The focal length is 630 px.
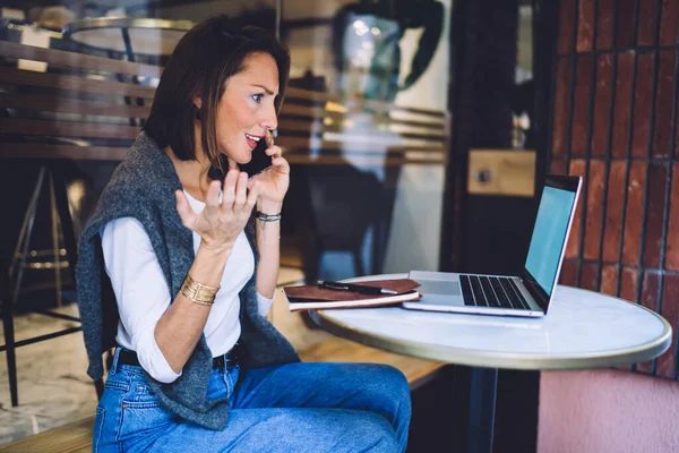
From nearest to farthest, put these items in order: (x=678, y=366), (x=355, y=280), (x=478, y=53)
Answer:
(x=355, y=280), (x=678, y=366), (x=478, y=53)

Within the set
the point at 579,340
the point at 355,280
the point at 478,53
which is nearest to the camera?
the point at 579,340

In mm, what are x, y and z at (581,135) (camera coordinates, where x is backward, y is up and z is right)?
(-2027, 295, 782)

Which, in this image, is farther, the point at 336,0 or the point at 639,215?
the point at 336,0

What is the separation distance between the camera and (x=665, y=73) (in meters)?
1.86

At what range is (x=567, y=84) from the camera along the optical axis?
80.7 inches

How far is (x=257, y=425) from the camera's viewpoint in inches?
43.6

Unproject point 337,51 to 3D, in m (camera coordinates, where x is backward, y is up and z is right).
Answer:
(-3.45, 0.96, -0.01)

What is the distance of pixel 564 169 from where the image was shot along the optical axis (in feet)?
6.77

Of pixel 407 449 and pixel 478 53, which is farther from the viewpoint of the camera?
pixel 478 53

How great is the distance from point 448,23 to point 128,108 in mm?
1861

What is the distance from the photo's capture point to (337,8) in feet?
11.2

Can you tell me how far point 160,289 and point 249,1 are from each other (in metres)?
1.85

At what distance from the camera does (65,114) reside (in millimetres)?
1831

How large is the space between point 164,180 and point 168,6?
1460mm

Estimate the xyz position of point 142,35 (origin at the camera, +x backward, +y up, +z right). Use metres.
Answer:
(-2.05, 0.63, -0.65)

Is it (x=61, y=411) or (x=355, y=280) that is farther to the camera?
(x=61, y=411)

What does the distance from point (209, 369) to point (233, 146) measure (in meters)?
0.46

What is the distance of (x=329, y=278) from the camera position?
3.38 meters

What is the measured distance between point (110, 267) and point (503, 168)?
217cm

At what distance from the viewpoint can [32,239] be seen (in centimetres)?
298

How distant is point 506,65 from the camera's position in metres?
3.16

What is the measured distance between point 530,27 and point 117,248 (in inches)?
102
